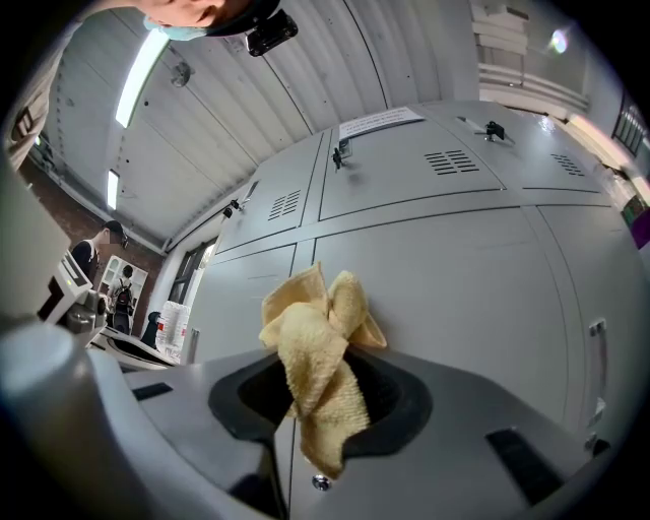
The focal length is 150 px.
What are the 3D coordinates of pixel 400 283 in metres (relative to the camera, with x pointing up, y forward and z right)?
(-0.017, 0.129, 0.069)

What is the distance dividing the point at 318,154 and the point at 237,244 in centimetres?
28.5

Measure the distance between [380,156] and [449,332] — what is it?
0.904 ft

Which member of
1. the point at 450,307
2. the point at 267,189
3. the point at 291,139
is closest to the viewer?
the point at 450,307

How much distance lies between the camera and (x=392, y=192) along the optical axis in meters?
0.180

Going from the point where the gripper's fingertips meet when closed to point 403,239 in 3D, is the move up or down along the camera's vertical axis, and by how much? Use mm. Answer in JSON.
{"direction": "up", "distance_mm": 79}

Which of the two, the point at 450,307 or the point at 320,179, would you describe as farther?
the point at 320,179

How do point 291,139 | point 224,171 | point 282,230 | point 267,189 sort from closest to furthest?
point 282,230 → point 267,189 → point 291,139 → point 224,171

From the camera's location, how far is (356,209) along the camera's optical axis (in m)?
0.192

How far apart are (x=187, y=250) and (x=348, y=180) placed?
4059mm

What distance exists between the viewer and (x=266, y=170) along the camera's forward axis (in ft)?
1.487

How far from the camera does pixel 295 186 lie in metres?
0.297

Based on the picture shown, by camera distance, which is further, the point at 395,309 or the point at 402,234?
the point at 402,234

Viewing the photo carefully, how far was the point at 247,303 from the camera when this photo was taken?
20.3 cm

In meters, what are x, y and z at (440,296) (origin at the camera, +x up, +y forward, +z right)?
(-0.026, 0.109, 0.097)

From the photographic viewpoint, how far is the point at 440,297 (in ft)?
0.357

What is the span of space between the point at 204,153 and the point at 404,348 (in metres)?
2.328

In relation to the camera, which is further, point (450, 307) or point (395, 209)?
point (395, 209)

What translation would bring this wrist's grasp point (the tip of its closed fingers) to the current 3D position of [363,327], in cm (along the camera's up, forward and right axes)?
(0.4, 0.6, 3.7)

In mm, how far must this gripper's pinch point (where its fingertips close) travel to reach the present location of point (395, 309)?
71

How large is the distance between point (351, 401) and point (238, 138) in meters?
2.011

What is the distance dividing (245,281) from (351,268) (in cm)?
16.9

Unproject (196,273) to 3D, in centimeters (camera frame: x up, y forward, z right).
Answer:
(-15.6, 223.1, -223.8)

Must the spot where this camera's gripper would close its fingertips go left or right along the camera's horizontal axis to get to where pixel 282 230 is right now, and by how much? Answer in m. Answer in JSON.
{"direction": "left", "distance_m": 0.061}

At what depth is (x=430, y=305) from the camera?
11.0 cm

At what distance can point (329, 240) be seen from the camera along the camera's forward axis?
0.189 m

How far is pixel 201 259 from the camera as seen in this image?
2.354m
